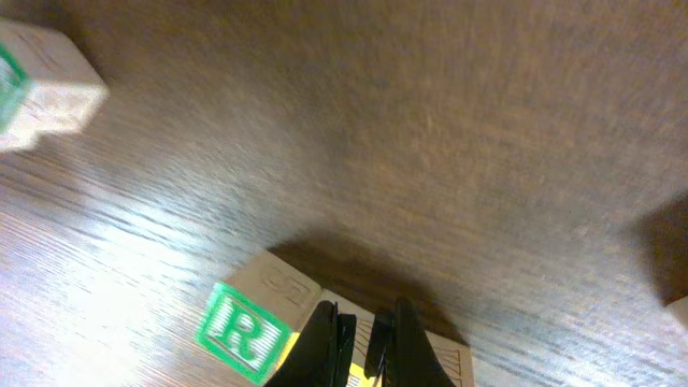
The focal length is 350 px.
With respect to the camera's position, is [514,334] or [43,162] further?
[43,162]

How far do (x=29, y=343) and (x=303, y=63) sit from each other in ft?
0.762

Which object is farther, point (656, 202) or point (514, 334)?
point (514, 334)

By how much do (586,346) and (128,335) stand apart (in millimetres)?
208

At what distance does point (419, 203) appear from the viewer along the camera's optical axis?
0.413 feet

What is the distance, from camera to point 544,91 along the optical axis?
4.26 inches

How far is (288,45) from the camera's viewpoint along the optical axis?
12.7 cm

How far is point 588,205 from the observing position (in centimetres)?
11.2

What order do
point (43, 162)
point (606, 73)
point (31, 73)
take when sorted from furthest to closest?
1. point (43, 162)
2. point (31, 73)
3. point (606, 73)

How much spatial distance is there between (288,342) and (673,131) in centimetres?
13.5

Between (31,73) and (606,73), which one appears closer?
(606,73)

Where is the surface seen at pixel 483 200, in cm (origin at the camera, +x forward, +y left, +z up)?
(12.0, -4.9, -0.3)

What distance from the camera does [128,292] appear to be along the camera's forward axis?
175mm

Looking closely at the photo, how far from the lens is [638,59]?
0.329 feet

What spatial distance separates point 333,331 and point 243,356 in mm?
66

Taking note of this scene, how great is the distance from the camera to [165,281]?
0.166 meters

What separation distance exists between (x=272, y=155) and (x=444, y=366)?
99 millimetres

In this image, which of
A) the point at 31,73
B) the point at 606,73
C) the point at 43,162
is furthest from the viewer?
the point at 43,162

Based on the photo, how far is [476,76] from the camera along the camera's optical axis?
0.369 feet

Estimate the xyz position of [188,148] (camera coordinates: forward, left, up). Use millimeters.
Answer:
(147, 64, 19)

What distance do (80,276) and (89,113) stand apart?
0.286 ft

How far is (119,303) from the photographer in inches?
7.01

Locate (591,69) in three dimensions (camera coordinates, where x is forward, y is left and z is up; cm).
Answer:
(10.4, -7.5, 3.7)
